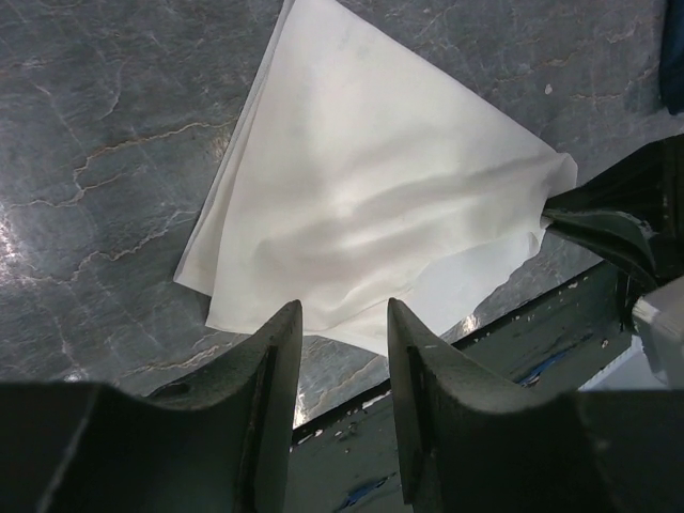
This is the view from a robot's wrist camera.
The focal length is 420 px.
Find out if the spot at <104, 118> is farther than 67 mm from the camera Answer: yes
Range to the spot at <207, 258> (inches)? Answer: 7.0 in, roughly.
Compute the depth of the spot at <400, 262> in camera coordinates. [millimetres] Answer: It's about 237 mm away.
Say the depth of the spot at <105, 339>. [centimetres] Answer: 16.3 cm from the camera.
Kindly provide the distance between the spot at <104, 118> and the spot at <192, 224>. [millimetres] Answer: About 49 mm apart.
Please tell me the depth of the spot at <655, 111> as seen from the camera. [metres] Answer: Maybe 0.353 m.
